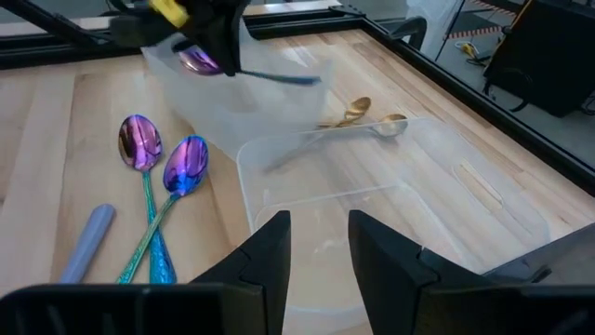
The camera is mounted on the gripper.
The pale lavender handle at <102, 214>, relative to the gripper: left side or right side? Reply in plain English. To reach the pale lavender handle at <102, 214>, the hand has to go left.
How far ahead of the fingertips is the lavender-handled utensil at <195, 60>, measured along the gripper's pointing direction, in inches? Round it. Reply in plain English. The approach depth from the fingertips to the lavender-handled utensil at <195, 60> is about 11 inches.
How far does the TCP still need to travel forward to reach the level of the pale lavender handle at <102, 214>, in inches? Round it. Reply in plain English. The gripper's remaining advance to be level with the pale lavender handle at <102, 214> is 6 inches.
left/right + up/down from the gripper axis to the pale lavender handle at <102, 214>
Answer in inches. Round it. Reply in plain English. To line the gripper up with the pale lavender handle at <102, 214> in its own frame, it should move 7 inches left and 3 inches down.
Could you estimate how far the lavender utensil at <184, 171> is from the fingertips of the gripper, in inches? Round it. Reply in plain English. The Euclidean distance from the gripper fingertips to the lavender utensil at <184, 171> is 9 inches.
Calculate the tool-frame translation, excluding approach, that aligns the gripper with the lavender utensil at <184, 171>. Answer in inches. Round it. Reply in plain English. In the end effector's frame, pointing the fingers straight at the lavender utensil at <184, 171> calls for a shift of 5 inches left and 2 inches down.
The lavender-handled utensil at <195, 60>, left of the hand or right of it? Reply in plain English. The lavender-handled utensil at <195, 60> is positioned to the gripper's left.
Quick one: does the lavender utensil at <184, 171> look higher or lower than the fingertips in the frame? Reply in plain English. In the frame, the lavender utensil at <184, 171> appears higher than the fingertips.
